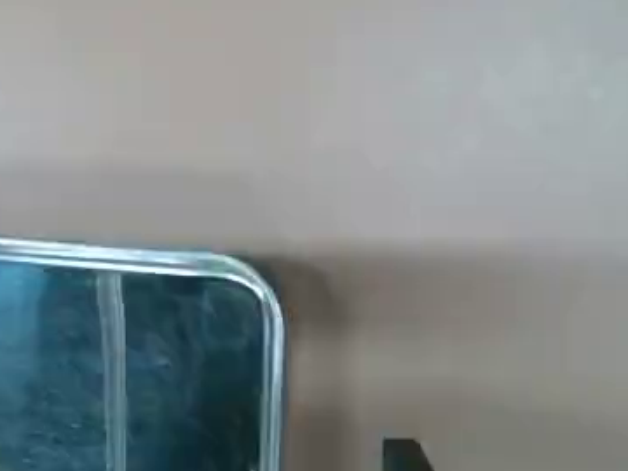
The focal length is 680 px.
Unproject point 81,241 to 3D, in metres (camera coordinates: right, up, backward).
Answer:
(-0.103, -0.003, -0.290)

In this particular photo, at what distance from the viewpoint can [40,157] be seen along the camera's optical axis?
0.956 ft

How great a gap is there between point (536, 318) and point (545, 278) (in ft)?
0.05

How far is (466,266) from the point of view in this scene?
10.16 inches

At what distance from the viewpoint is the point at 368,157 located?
10.33 inches

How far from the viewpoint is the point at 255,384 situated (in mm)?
275

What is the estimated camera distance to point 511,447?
0.26 metres

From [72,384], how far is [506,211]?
19.5 centimetres

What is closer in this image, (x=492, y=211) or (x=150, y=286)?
(x=492, y=211)

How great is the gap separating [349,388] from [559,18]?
15.6cm

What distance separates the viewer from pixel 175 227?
11.05 inches

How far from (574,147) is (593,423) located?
9.7cm

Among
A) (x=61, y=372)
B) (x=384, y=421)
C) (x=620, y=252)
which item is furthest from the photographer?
(x=61, y=372)

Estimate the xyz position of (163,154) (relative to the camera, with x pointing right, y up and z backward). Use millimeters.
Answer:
(-64, 34, -279)

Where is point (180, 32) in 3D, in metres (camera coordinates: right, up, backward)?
(-0.056, 0.085, -0.274)

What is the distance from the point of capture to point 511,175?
0.25m

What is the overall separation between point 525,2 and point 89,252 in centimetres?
19.9

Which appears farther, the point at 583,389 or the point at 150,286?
the point at 150,286

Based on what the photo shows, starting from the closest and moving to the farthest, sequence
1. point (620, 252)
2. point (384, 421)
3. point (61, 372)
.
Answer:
point (620, 252), point (384, 421), point (61, 372)

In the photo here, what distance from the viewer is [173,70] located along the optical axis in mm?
276

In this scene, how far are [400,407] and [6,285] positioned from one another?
0.18 meters

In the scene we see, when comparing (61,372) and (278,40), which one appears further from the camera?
(61,372)

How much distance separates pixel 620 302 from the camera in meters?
0.25
